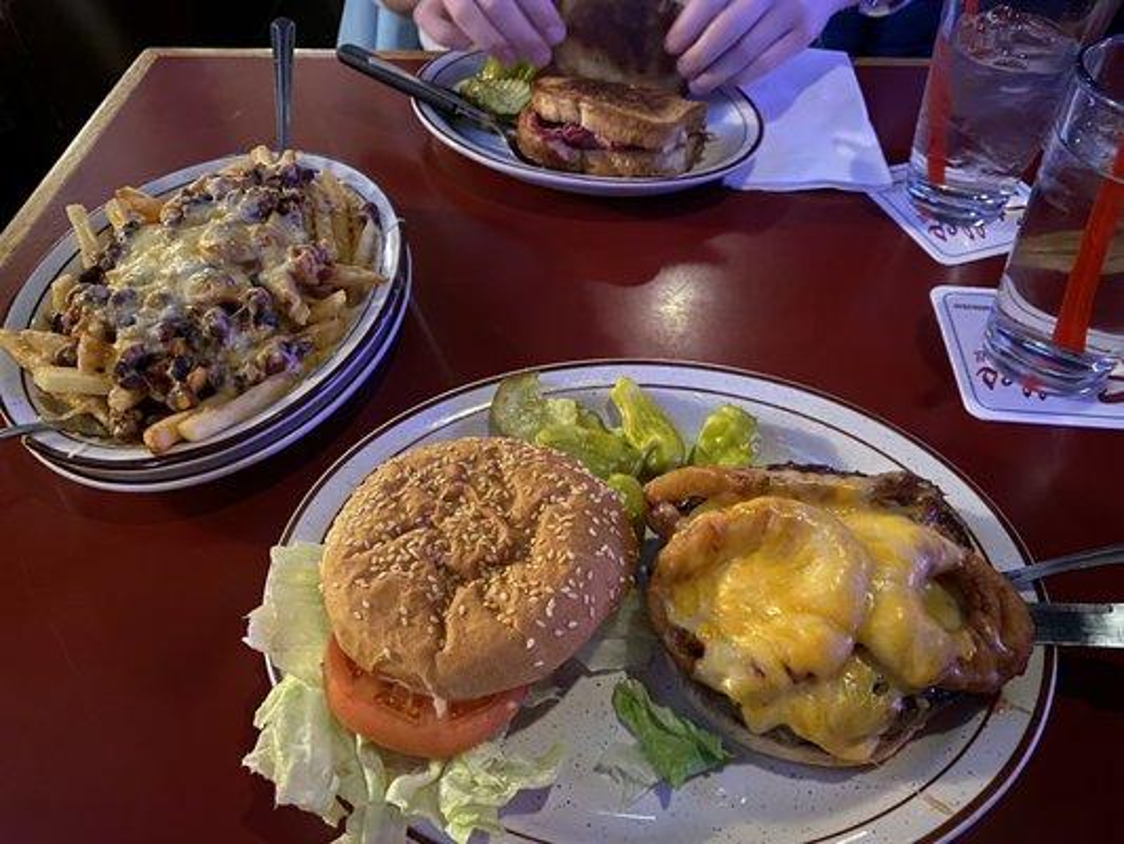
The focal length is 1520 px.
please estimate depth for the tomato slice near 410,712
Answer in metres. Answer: 0.586 metres.
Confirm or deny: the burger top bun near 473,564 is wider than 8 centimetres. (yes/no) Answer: Yes.
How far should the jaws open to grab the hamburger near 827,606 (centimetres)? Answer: 11.4 centimetres.
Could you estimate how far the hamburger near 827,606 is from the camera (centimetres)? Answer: 57.7 centimetres.
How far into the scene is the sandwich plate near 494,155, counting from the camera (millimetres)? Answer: 908 millimetres.
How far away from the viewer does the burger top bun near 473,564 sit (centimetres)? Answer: 60.5 centimetres.
